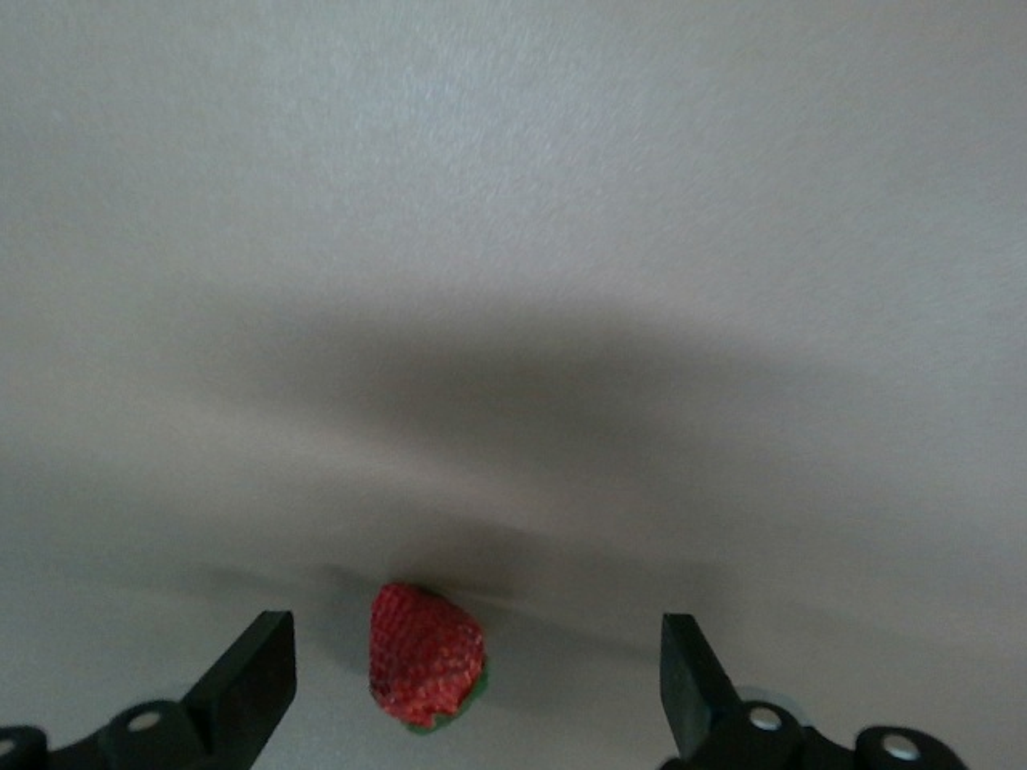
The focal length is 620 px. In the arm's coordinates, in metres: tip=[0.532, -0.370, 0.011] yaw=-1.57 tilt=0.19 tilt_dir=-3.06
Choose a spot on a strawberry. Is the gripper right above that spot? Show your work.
Strawberry: at (426, 642)
Spot straight below the gripper: (482, 589)
Error right in the picture ≈ -0.014 m
Error up in the picture ≈ -0.005 m
Picture right, in the arm's axes = (cos(yaw), sin(yaw)) = (cos(-1.57), sin(-1.57)) = (0.001, -1.000)
Picture up, in the arm's axes = (-sin(yaw), cos(yaw)) = (1.000, 0.001)
Move = error right × picture right + error up × picture up = -0.014 × (0.001, -1.000) + (-0.005) × (1.000, 0.001) = (-0.005, 0.014) m
Goal = tip + move = (0.532, -0.370) + (-0.005, 0.014) = (0.527, -0.356) m
Length of the move = √((-0.005)² + 0.014²) = 0.015 m
Lined up (within 0.02 m)? 0.015 < 0.02, so yes
